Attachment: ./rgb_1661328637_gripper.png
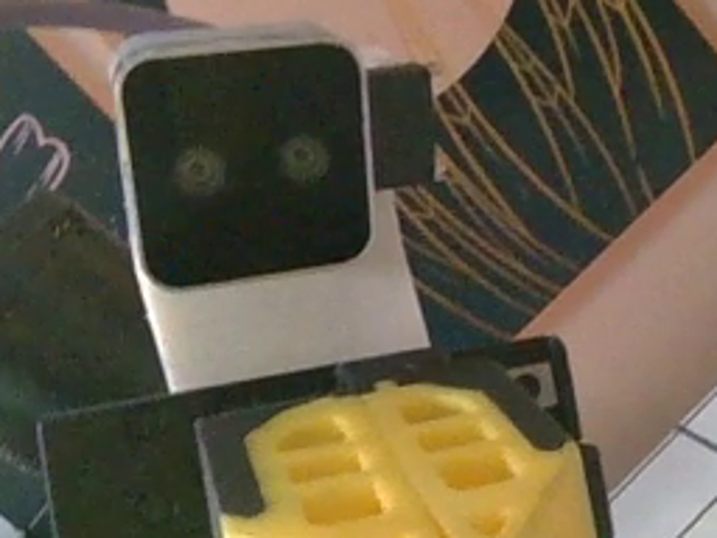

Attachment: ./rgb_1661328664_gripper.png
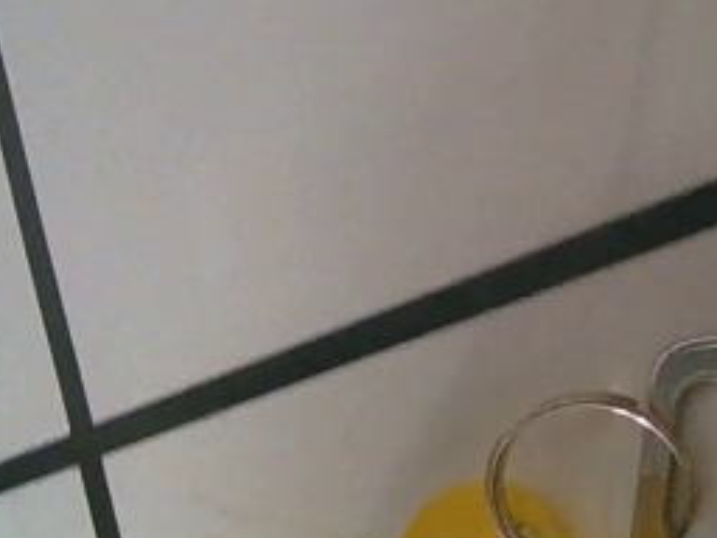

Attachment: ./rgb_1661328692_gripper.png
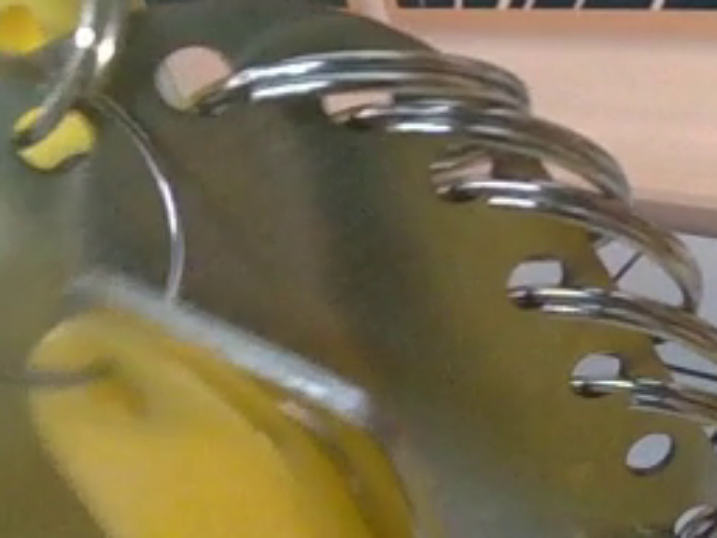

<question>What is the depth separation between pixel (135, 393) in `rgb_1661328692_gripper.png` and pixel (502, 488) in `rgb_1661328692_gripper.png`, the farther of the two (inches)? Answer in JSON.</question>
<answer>{"value_in": 0.9}</answer>
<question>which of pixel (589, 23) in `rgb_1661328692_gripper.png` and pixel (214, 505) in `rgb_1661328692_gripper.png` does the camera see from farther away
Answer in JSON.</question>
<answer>{"value": "pixel (589, 23) in `rgb_1661328692_gripper.png`"}</answer>
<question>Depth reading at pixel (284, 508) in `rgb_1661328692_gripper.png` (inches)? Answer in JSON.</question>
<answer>{"value_in": 2.7}</answer>
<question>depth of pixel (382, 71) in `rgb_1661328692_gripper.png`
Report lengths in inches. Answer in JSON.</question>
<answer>{"value_in": 3.1}</answer>
